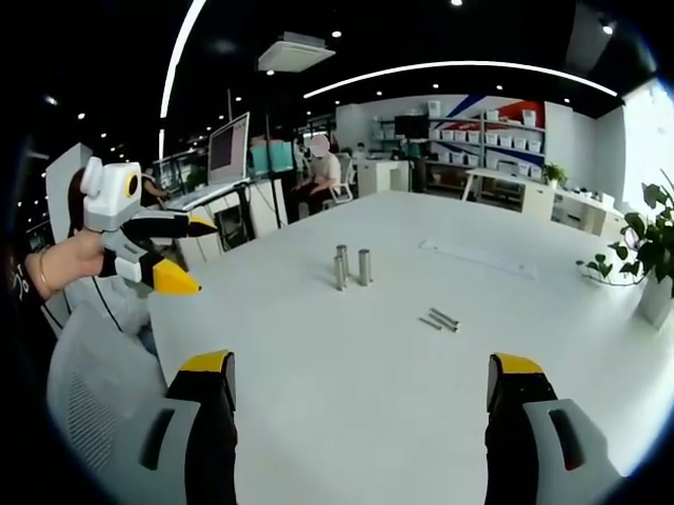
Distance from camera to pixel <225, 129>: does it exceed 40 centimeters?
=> yes
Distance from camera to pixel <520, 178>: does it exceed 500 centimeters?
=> no
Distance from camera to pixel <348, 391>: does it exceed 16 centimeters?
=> yes
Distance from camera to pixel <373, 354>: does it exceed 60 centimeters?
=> no
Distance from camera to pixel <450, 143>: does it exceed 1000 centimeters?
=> no
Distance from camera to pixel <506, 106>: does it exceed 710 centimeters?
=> no
